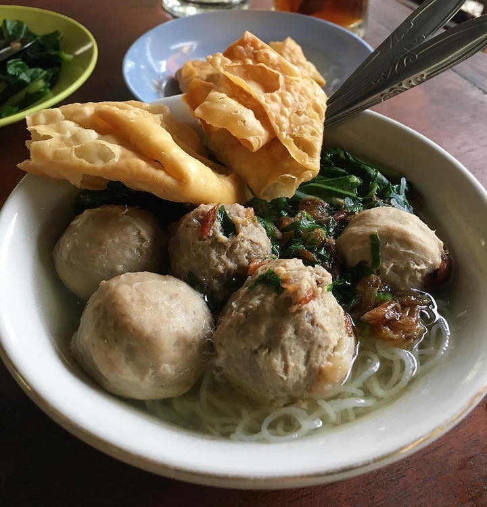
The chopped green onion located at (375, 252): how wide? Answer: 0.4 centimetres
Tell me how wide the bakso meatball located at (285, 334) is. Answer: 4.7 centimetres
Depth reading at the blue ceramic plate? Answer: 50.6 centimetres
